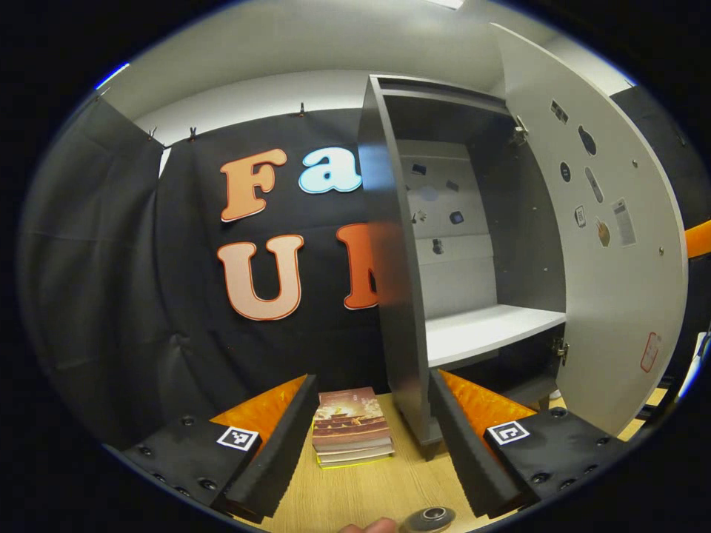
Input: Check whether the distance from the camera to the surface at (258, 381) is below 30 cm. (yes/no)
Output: No.
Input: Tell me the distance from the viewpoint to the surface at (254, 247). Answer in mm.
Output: ~764 mm.
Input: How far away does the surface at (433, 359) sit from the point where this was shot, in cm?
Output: ~31.9 cm.
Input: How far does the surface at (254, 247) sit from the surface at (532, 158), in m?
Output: ~0.880 m.
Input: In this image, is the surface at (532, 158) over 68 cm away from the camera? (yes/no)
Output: No.
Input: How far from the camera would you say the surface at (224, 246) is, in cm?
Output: ~75.5 cm.
